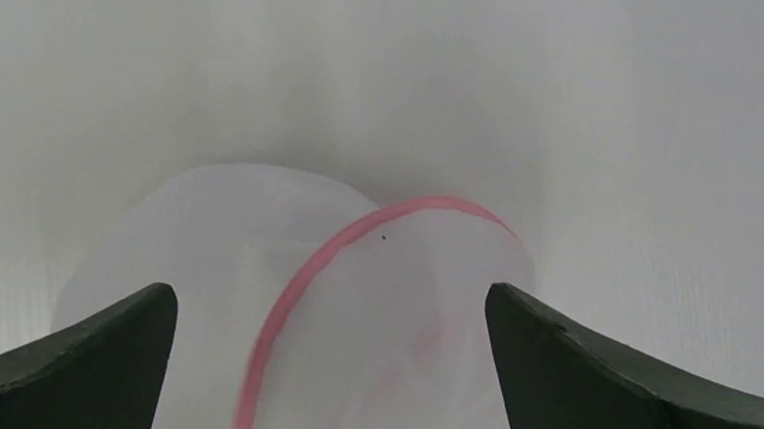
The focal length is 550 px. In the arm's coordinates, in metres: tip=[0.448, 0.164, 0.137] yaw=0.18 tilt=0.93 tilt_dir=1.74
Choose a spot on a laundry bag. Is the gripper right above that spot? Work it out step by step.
Laundry bag: pixel (329, 418)
Spot straight below the gripper: (330, 277)
Gap right in the image ≈ 0.000 m
Gap up in the image ≈ -0.063 m
Image right, in the arm's axes = (cos(yaw), sin(yaw)) = (cos(0.18), sin(0.18)) = (0.984, 0.179)
Image up, in the arm's axes = (-sin(yaw), cos(yaw)) = (-0.179, 0.984)
Move = gap right · image right + gap up · image up = 0.000 · (0.984, 0.179) + (-0.063) · (-0.179, 0.984) = (0.011, -0.062) m
Target = tip + move = (0.448, 0.164) + (0.011, -0.062) = (0.459, 0.102) m
Length of the move = √(0.011² + (-0.062)²) = 0.063 m
Lined up (within 0.02 m)? 0.063 ≥ 0.02, so no
